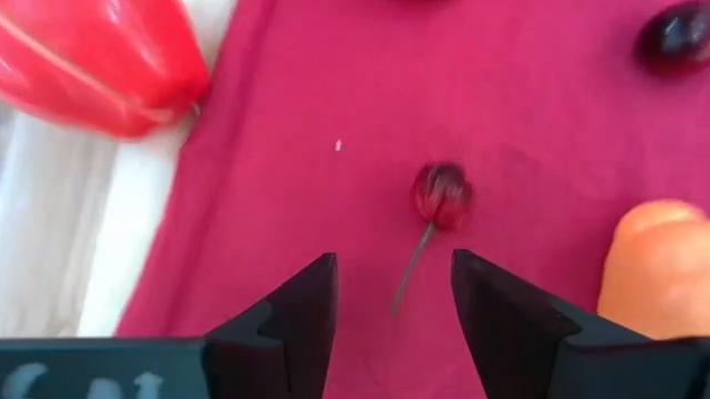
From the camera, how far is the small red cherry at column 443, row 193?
11.9 centimeters

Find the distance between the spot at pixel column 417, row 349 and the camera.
12.3 centimeters

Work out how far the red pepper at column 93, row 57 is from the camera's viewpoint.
9.4 centimeters

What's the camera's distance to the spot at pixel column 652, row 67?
12.4 centimeters

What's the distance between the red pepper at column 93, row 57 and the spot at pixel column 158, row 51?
1.5 centimeters

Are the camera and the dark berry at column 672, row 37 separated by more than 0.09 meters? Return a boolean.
true

